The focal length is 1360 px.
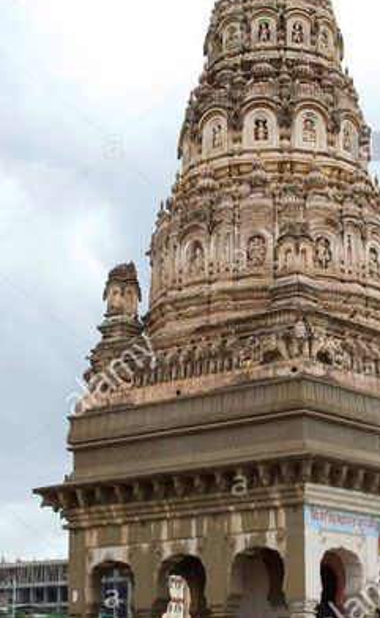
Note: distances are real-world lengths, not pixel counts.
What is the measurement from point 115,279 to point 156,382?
330 centimetres

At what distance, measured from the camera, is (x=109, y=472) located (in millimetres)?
23780

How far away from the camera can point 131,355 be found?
2504cm

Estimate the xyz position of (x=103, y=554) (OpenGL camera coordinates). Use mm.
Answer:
(-1525, -4296, -23579)

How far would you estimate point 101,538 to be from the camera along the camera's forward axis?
23709 mm

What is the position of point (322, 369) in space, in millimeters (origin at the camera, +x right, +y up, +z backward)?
(2152, -984, -21976)

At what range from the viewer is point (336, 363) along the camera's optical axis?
73.8 feet

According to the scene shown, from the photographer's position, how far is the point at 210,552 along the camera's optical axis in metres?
21.8

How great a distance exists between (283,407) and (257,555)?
3.36 metres

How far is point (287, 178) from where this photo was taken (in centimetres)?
2546

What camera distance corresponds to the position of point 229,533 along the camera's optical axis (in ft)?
70.6

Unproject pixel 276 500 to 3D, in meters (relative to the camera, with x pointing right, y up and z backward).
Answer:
(1.36, -2.99, -21.02)

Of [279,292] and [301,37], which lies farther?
[301,37]

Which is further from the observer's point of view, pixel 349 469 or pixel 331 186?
pixel 331 186

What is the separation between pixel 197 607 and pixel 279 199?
25.6ft

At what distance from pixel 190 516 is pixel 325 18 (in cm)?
1143

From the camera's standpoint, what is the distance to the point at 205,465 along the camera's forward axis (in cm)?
2184

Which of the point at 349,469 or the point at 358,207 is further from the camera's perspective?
the point at 358,207

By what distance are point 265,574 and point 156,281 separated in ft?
21.0

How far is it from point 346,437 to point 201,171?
7.23 metres

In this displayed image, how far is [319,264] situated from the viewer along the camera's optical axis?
81.1 feet
